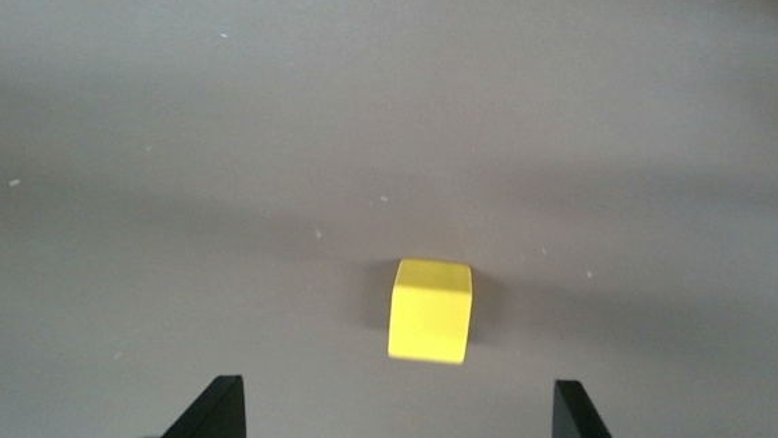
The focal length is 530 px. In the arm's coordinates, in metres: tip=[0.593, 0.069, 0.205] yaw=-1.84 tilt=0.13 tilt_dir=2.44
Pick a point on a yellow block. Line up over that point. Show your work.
Yellow block: pixel (430, 308)
Going straight down, the gripper lands at: (436, 218)
Error right in the picture ≈ -0.002 m
Error up in the picture ≈ -0.045 m
Picture right, in the arm's axes = (cos(yaw), sin(yaw)) = (cos(-1.84), sin(-1.84)) = (-0.266, -0.964)
Picture up, in the arm's axes = (-sin(yaw), cos(yaw)) = (0.964, -0.266)
Move = error right · picture right + error up · picture up = -0.002 · (-0.266, -0.964) + (-0.045) · (0.964, -0.266) = (-0.043, 0.014) m
New position = tip + move = (0.593, 0.069) + (-0.043, 0.014) = (0.550, 0.083) m
Length of the move = √((-0.043)² + 0.014²) = 0.045 m
Lined up before the move (within 0.02 m)? 0.045 ≥ 0.02, so no
